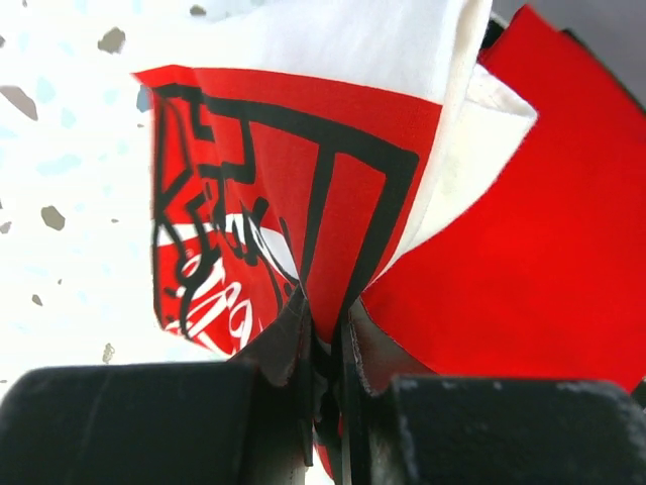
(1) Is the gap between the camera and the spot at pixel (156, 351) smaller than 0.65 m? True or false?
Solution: true
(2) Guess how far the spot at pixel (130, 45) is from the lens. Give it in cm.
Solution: I'd estimate 26.4 cm.
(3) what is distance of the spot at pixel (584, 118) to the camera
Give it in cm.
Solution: 23.3 cm.
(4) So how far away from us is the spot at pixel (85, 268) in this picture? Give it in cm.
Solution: 30.0 cm, roughly.
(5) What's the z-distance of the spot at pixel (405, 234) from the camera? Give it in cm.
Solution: 12.2 cm, roughly.
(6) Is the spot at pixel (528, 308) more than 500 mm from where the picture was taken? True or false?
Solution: false
